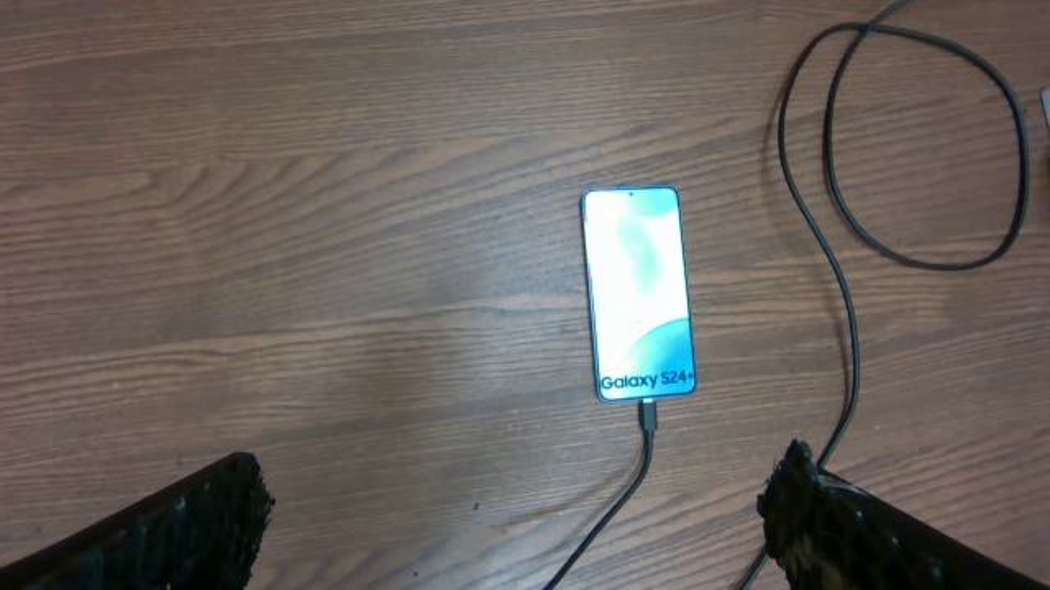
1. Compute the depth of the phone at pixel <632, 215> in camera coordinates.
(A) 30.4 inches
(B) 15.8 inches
B
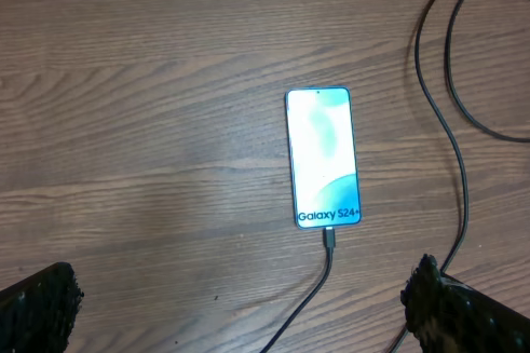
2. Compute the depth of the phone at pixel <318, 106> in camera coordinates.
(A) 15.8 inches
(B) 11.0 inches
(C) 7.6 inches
A
